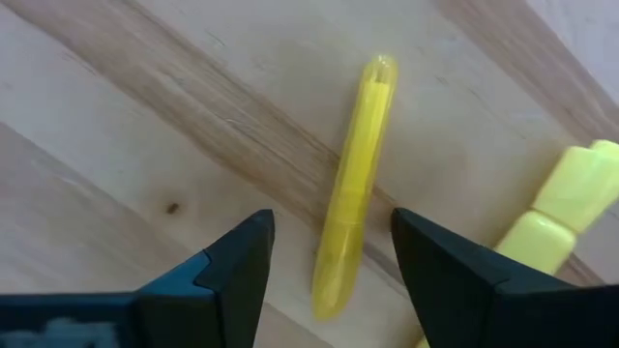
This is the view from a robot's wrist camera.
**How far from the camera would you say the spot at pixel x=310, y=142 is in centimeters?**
Roughly 10.3 cm.

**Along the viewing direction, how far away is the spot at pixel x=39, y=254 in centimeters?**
Depth: 10.8 cm.

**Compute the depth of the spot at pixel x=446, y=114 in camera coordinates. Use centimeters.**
Roughly 10.2 cm from the viewpoint.

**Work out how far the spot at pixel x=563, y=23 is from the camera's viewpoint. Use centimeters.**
It's about 9.7 cm away.

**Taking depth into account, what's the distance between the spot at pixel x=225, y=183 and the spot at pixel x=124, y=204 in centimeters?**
About 3.5 cm apart.

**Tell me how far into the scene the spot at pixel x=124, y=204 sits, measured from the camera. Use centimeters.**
About 10.5 cm.

